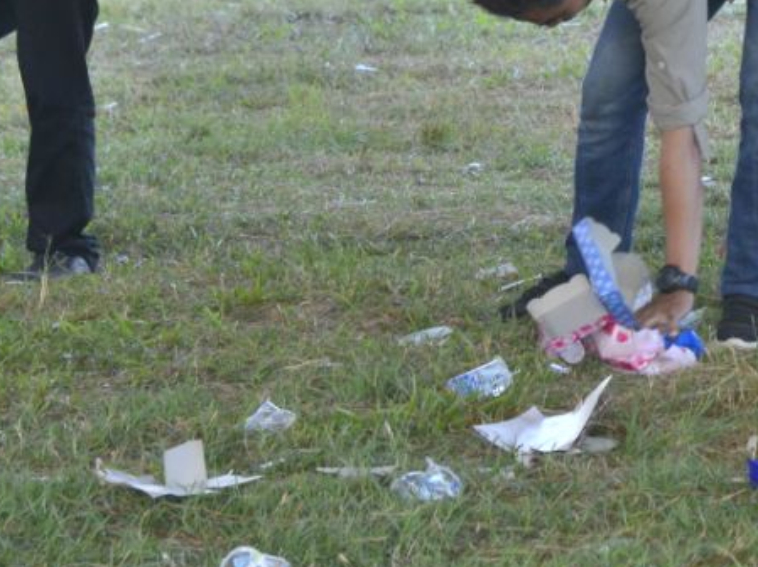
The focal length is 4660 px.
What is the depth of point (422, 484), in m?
7.30
